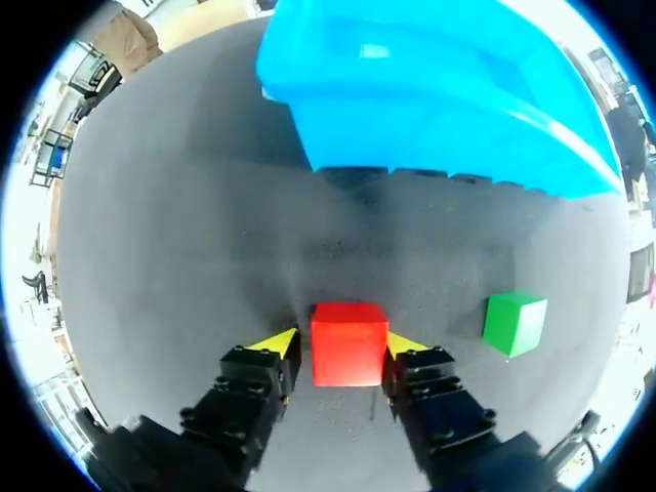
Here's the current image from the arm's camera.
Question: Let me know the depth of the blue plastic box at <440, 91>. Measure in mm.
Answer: Estimated at 36 mm.

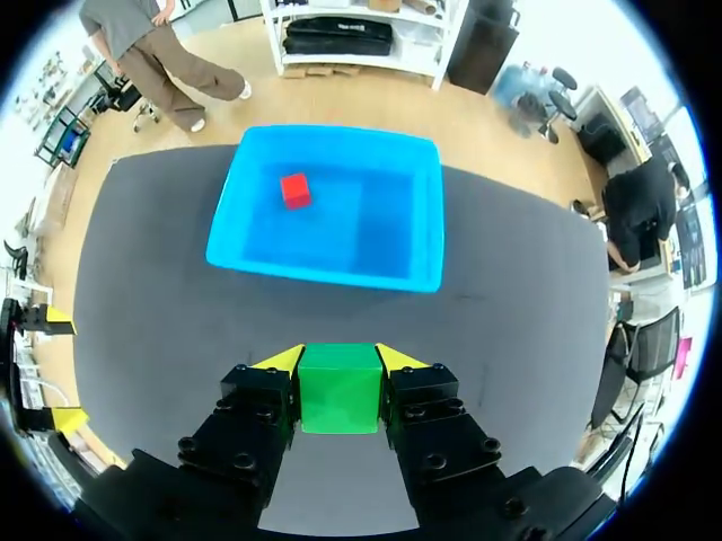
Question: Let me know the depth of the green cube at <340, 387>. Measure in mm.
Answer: Estimated at 82 mm.

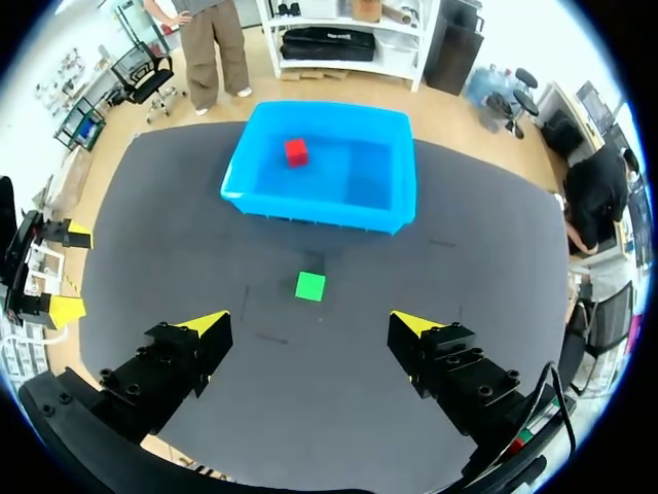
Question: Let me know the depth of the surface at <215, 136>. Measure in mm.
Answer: Estimated at 361 mm.

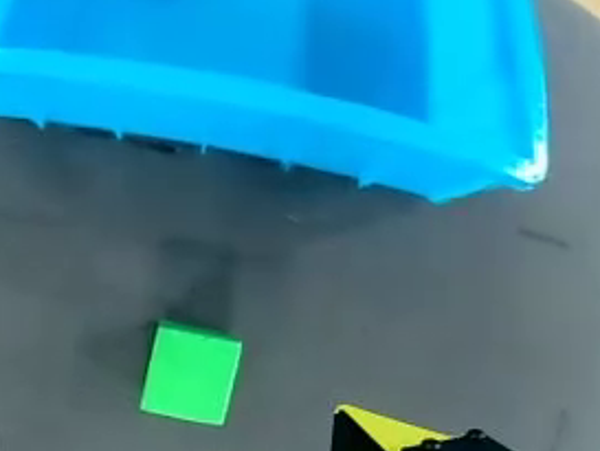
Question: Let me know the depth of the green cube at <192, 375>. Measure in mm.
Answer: Estimated at 146 mm.

